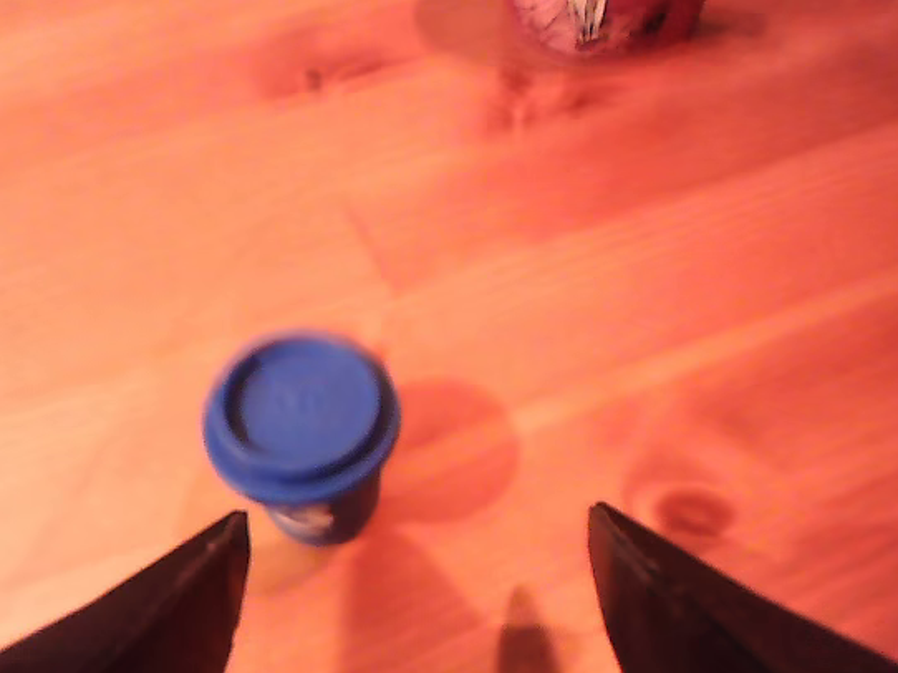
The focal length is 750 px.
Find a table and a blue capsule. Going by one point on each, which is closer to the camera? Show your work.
Table: at (50, 209), depth ≈ 22.8 cm
Blue capsule: at (304, 431), depth ≈ 13.1 cm
Depths: 13.1 < 22.8
Closer to the camera: blue capsule
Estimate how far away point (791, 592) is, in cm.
15.2
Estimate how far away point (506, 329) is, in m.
0.194
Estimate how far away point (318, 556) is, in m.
0.161
